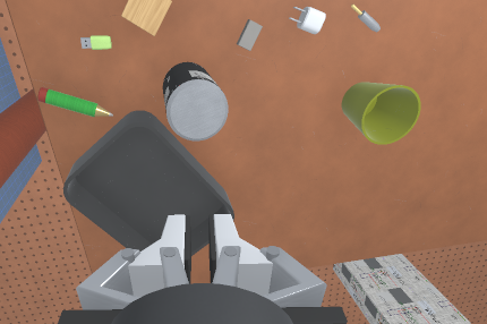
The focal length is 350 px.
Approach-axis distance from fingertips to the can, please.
About 23.2 centimetres
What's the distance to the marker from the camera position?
About 44.7 centimetres
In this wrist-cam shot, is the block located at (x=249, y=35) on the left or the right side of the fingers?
Right
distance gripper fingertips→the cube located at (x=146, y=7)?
About 32.4 centimetres
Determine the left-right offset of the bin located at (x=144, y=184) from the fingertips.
7.8 centimetres left
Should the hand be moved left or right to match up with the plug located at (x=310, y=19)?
Right
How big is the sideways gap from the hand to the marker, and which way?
16.0 centimetres left
